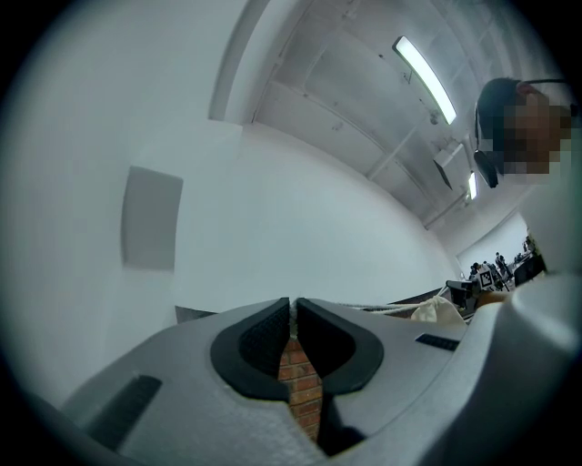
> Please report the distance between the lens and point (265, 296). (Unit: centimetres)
Looks like 39 centimetres.
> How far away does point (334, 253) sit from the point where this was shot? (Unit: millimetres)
Close to 621 millimetres.
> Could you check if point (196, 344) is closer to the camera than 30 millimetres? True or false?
false
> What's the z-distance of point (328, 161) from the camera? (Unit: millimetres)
Close to 1348 millimetres.
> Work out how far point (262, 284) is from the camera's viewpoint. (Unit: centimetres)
Estimated at 41 centimetres.
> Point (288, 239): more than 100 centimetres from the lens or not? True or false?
false
